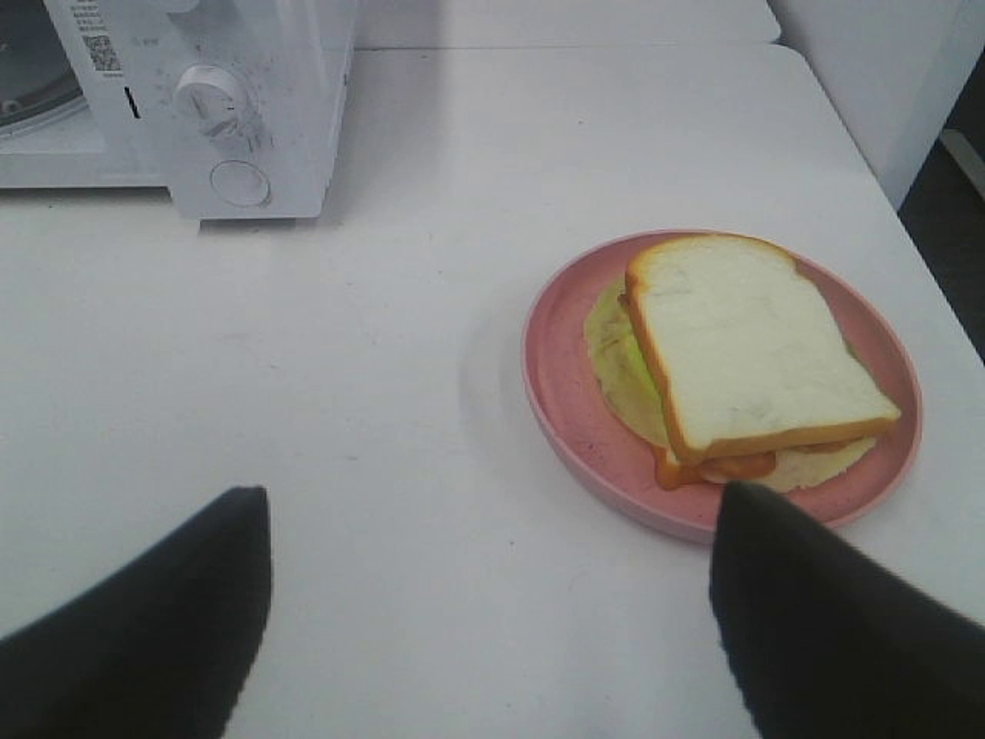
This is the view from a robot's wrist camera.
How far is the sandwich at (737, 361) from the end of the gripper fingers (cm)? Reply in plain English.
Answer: 29.2 cm.
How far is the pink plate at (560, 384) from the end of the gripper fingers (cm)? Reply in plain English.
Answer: 31.5 cm.
